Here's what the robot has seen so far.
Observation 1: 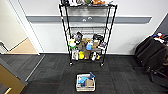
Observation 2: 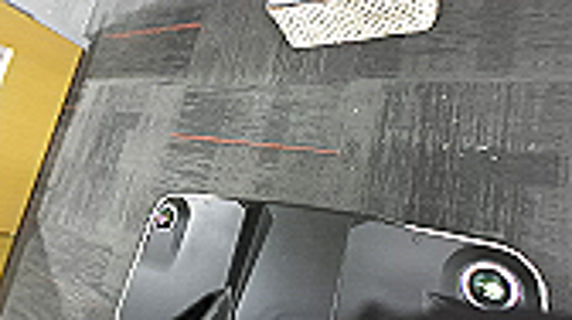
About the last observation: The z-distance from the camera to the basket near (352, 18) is 736mm.
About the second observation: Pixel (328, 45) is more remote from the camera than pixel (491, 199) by 263mm.
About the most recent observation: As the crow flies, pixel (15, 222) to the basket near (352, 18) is 1611mm.
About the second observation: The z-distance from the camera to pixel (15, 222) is 1324mm.
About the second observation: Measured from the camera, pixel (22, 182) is 1325mm away.
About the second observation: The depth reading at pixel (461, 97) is 667mm.
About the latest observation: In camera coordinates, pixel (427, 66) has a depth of 717mm.
